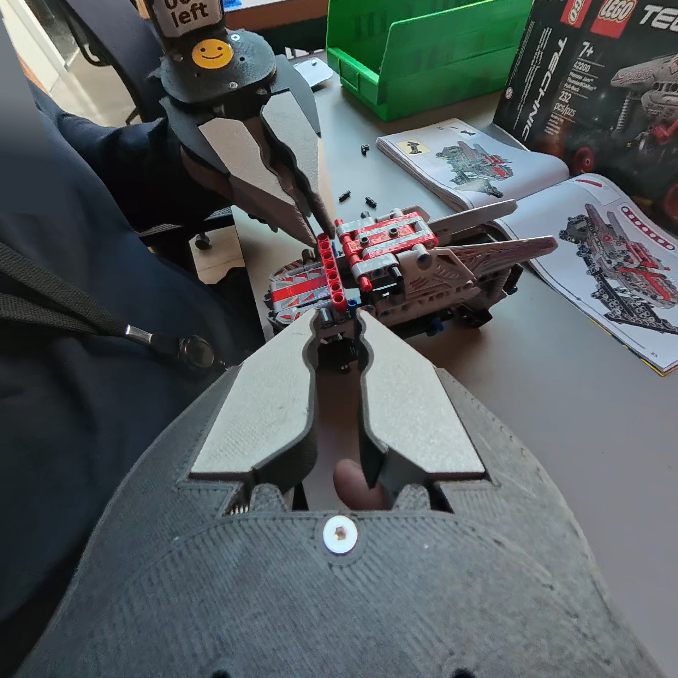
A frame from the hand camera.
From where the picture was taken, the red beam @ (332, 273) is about 15.4 centimetres away.
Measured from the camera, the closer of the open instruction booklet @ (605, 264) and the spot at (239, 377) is the spot at (239, 377).
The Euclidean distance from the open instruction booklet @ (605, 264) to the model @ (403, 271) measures 21.7 centimetres.
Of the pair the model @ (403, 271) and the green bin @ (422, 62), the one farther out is the green bin.
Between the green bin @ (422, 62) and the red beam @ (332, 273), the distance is 40.5 centimetres.
